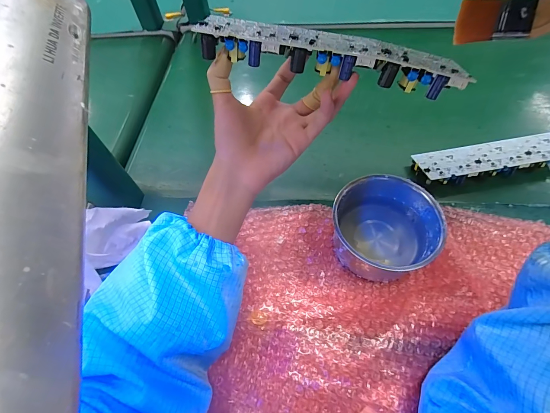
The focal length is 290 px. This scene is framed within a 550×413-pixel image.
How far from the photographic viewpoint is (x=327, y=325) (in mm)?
332

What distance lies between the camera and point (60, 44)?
6.62 inches

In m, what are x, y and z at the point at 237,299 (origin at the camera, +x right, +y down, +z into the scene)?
(-0.037, 0.090, 0.281)

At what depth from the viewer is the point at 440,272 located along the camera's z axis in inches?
14.23

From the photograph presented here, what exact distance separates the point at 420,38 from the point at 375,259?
0.530 metres

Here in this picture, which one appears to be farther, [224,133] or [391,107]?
[391,107]

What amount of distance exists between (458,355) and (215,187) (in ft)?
0.981

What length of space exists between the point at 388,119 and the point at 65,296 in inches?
21.69

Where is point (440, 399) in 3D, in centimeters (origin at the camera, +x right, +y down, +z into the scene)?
(15.0, 17.4, 26.2)

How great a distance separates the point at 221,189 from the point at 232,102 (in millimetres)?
85

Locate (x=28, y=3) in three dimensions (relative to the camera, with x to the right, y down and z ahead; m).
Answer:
(-0.144, -0.119, 0.170)

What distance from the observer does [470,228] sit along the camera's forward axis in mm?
378

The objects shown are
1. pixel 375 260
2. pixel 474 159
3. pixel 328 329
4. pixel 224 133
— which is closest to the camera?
pixel 224 133

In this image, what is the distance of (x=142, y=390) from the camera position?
234 millimetres

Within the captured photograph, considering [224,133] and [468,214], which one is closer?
[224,133]

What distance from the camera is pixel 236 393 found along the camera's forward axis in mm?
306

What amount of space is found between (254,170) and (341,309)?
191 mm

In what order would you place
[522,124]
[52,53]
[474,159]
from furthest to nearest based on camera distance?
[522,124], [474,159], [52,53]

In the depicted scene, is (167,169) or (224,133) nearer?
(224,133)

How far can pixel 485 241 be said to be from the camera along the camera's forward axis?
36.8 cm

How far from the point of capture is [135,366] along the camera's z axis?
9.93 inches

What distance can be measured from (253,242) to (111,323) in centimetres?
17.8

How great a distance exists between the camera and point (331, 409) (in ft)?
0.949
